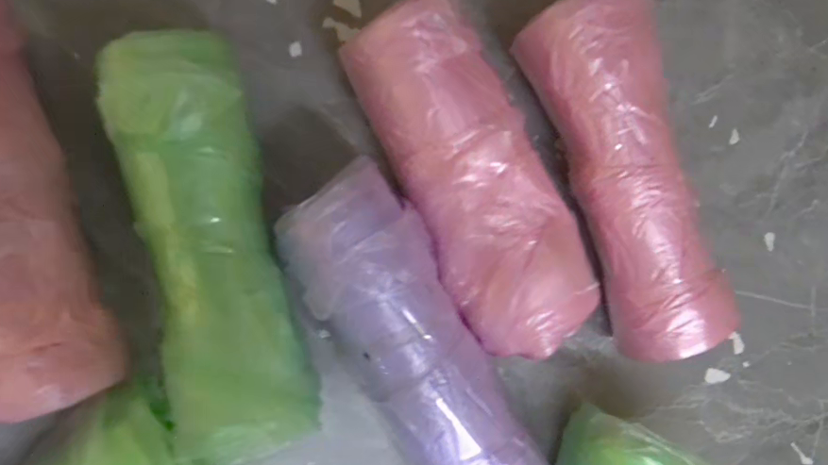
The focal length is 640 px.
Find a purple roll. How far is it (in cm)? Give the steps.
Position in the image: (353, 242)
Edge pixels: (365, 391), (468, 330)
Apparent size = √((468 − 365)² + (391 − 330)²) = 120 px
True size ≈ 3.3 cm
Depth = focal length × true size / apparent size = 640 × 3.3 / 120 = 17.6 cm
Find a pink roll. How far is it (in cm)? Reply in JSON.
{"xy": [586, 49], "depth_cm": 17.2}
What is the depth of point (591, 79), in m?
0.17
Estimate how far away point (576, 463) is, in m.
0.19
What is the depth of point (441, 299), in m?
0.17
